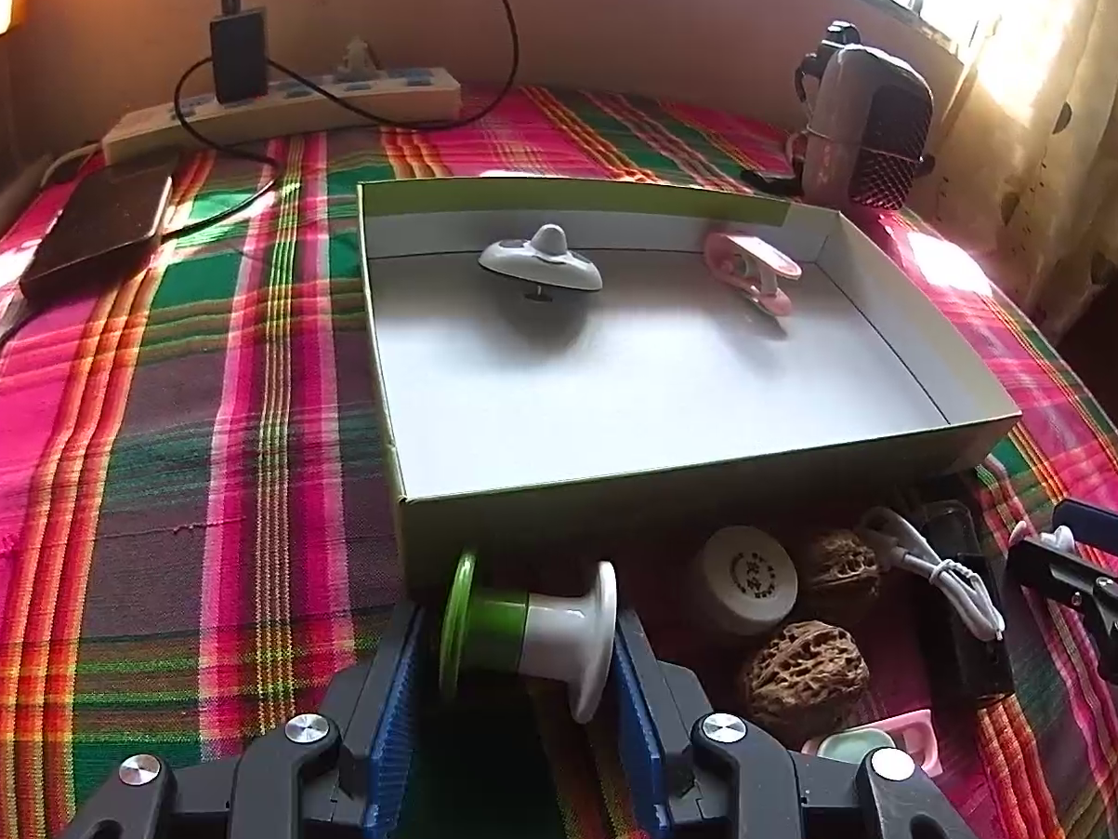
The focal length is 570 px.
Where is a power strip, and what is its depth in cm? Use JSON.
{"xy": [288, 100], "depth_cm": 29.8}
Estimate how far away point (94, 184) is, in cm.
24.7
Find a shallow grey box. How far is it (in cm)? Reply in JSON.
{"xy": [699, 483], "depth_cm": 12.6}
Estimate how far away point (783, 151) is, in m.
0.433
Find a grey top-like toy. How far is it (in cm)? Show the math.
Location: (541, 261)
Edge pixels: (488, 246), (590, 261)
Span in the image = √((590 − 488)² + (261 − 246)²) = 103 px
True span ≈ 3.7 cm
Distance from the camera = focal length × true span / span in the image = 570 × 3.7 / 103 = 20.5 cm
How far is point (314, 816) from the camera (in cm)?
6.4
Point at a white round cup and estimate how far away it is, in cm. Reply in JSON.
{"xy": [743, 591], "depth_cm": 12.2}
